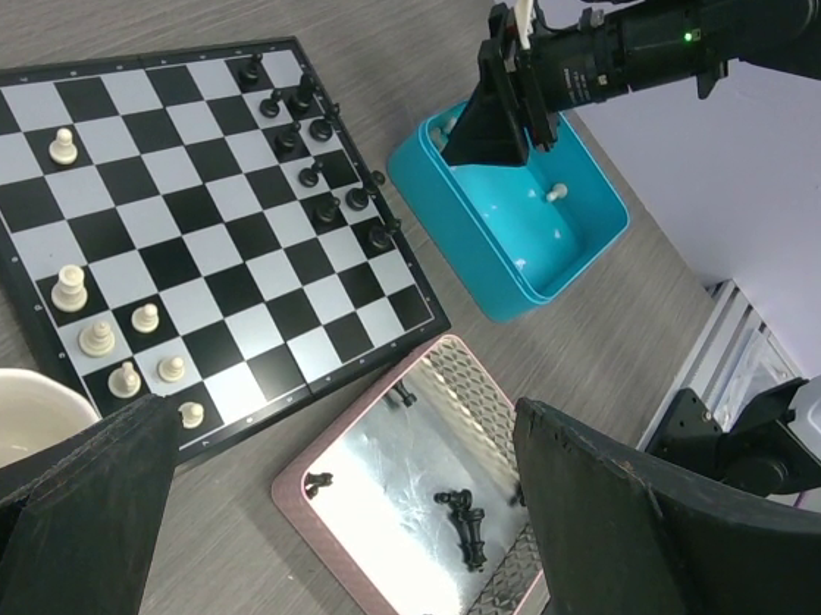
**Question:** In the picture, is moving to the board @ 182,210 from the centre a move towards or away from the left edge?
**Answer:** towards

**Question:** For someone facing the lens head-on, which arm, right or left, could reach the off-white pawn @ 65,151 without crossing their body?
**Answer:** right

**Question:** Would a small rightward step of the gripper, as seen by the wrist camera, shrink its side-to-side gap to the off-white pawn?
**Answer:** no

